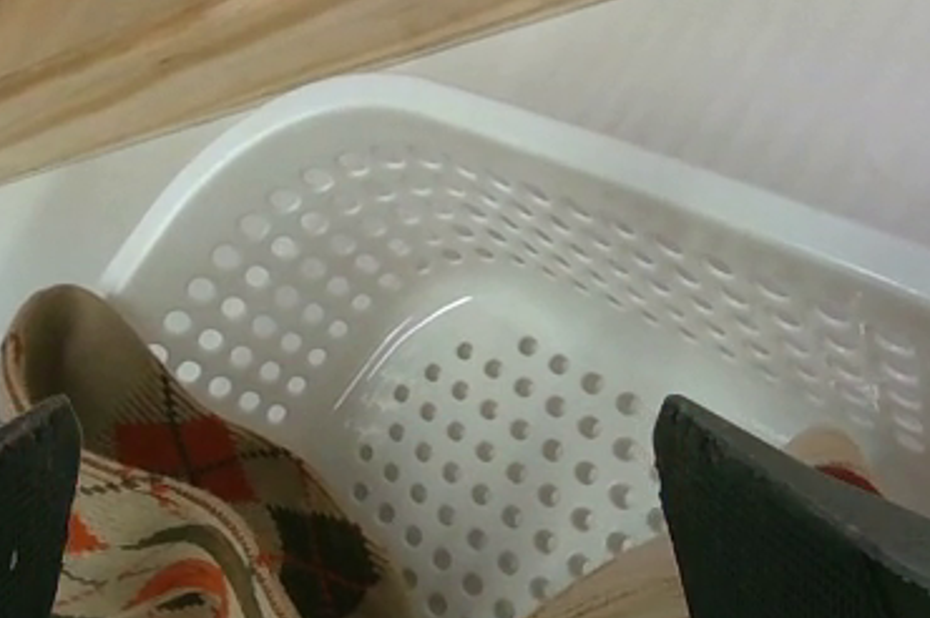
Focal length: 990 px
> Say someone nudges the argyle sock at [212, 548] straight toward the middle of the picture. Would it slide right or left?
right
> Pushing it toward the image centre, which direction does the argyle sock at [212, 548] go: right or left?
right
